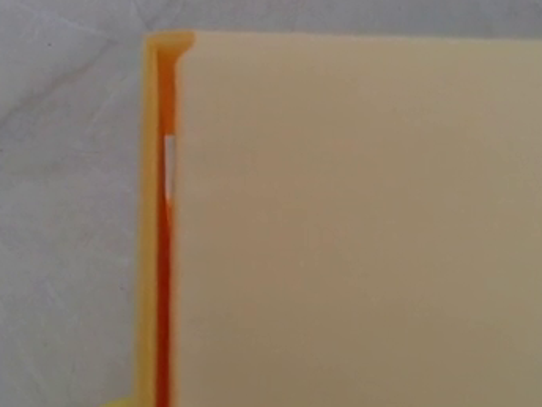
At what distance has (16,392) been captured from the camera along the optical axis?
5.19 inches

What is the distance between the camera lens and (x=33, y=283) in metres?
0.136

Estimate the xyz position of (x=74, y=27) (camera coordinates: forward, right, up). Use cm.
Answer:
(14.7, -4.8, 4.3)

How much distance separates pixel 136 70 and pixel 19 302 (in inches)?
2.43

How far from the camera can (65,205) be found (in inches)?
5.50

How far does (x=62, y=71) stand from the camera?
144mm

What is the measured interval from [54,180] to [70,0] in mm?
46

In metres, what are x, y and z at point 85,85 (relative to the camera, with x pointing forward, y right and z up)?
(0.145, -0.045, 0.028)

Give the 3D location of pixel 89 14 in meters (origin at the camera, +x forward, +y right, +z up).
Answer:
(0.148, -0.045, 0.047)

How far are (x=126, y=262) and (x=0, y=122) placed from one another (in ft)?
0.150

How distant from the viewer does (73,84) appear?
0.474 ft

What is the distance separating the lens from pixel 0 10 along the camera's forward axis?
145mm

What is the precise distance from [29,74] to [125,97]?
0.024 metres

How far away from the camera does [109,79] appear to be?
0.478 feet

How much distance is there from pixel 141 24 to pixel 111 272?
0.061 m

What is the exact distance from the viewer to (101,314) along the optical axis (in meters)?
0.137

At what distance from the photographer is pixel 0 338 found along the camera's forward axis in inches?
5.24
